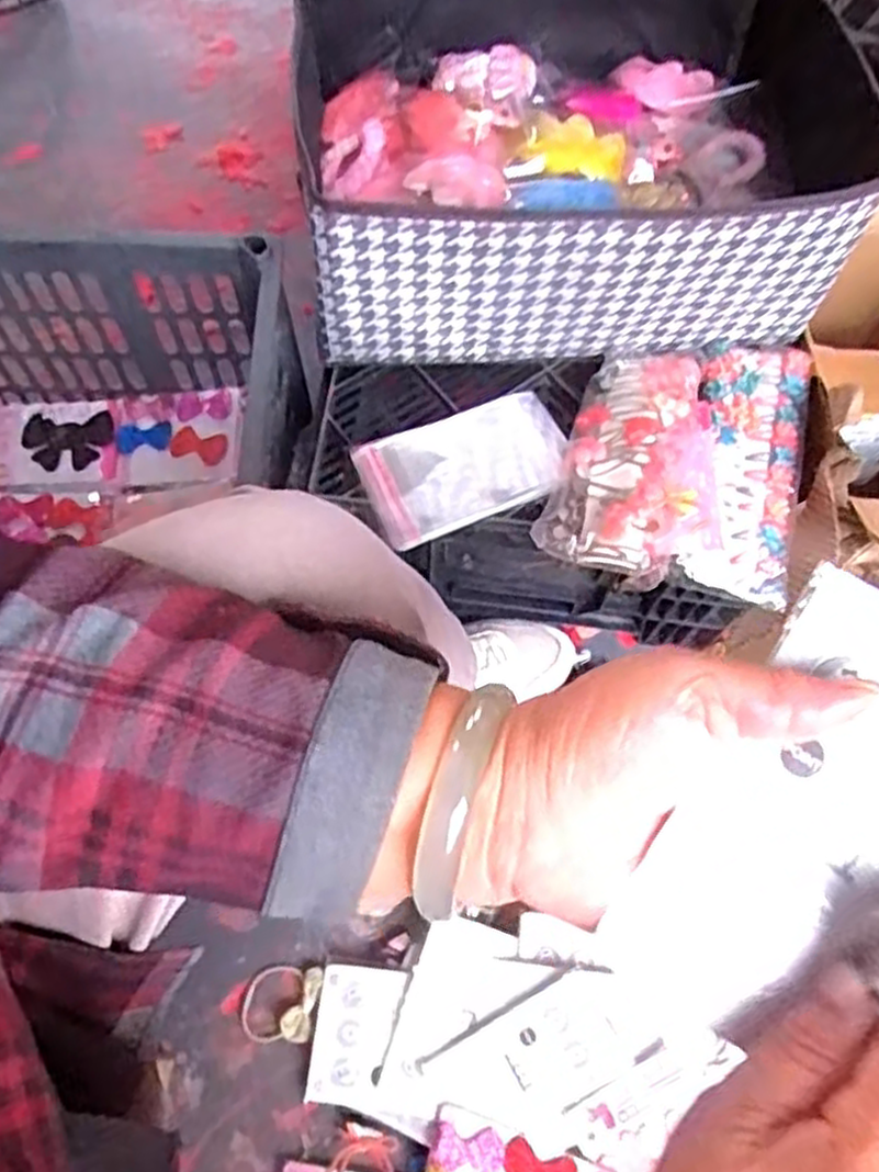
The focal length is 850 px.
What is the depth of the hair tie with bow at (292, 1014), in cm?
67.8
